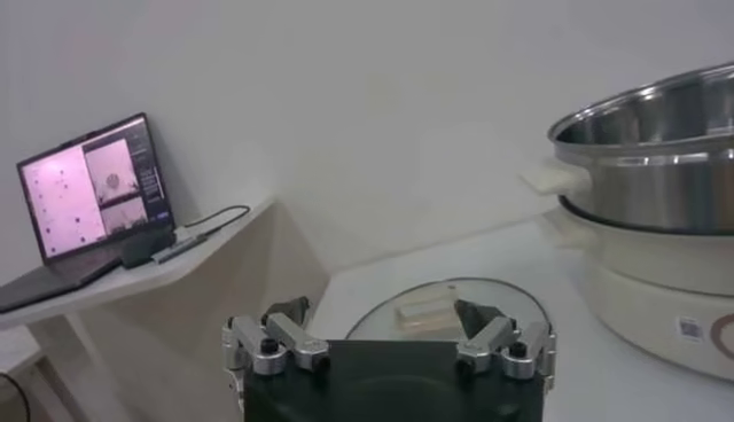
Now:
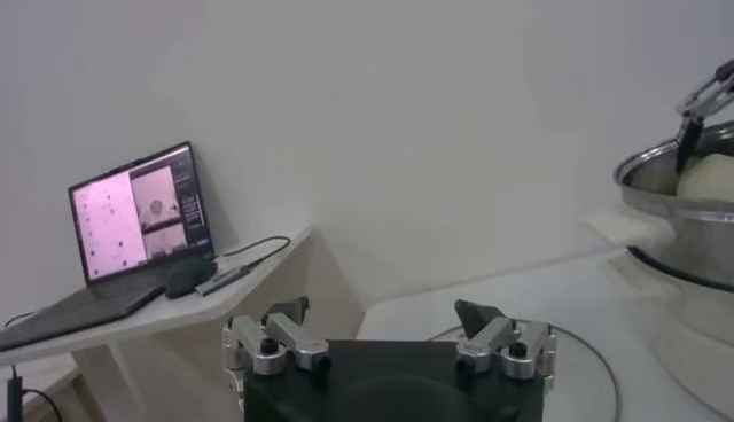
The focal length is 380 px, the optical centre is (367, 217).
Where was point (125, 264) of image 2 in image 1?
[83, 240]
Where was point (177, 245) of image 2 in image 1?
[137, 220]
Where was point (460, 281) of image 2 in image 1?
[420, 246]
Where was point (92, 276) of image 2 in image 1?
[49, 254]
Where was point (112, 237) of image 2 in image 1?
[68, 214]
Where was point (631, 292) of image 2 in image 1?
[558, 240]
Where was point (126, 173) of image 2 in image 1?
[79, 147]
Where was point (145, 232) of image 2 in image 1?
[102, 207]
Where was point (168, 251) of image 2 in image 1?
[127, 226]
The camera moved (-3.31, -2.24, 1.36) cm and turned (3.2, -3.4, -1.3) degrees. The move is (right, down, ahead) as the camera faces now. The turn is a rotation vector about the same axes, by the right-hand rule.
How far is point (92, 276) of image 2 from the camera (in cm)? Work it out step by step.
In image 1: (49, 254)
Lens distortion: small
With the camera's turn undone = (49, 254) rotated by (-3.2, 3.4, 1.3) degrees = (83, 267)
Disparity in x = 83 - 92 = -9 px, too small to triangulate
Depth by eye: about 91.0 cm
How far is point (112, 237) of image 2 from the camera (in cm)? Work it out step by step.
In image 1: (68, 214)
Lens distortion: small
With the camera's turn undone = (68, 214) rotated by (-3.2, 3.4, 1.3) degrees = (103, 229)
Disparity in x = 103 - 112 = -9 px, too small to triangulate
Depth by eye: about 89.4 cm
